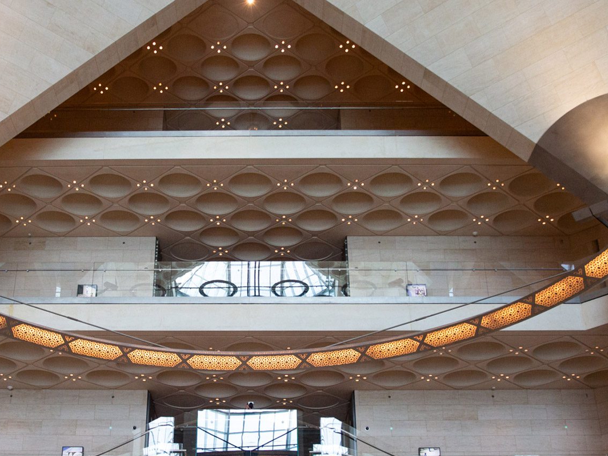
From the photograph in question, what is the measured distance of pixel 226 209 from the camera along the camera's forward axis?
2316 cm

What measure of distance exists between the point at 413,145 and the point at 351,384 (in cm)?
627

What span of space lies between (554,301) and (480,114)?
5.17 meters

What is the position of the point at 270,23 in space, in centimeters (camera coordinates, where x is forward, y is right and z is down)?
(2146, -82, -489)

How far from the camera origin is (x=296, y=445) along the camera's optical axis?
1701 cm

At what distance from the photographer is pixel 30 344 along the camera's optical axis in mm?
20050

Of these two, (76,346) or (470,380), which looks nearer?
(76,346)

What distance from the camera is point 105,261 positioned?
23139mm

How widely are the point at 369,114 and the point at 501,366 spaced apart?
7481 millimetres

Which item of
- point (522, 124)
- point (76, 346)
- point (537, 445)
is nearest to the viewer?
point (76, 346)

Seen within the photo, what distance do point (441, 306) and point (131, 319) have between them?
690 centimetres

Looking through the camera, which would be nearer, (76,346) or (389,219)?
(76,346)

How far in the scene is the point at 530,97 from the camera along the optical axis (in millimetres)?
17057

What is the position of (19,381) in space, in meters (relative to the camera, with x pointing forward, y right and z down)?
(22.11, -7.32, 3.94)

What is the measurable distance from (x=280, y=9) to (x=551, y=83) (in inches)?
279

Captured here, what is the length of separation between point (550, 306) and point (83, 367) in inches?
476

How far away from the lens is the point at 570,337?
19.7 meters

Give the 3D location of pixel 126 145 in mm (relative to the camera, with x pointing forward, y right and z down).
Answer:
(20829, -4214, -1952)

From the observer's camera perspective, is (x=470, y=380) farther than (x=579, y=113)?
Yes

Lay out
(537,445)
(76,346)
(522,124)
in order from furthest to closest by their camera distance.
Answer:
(537,445) → (522,124) → (76,346)

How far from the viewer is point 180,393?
23011 millimetres

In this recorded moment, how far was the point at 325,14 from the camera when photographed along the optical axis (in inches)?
736

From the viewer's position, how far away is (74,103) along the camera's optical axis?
945 inches
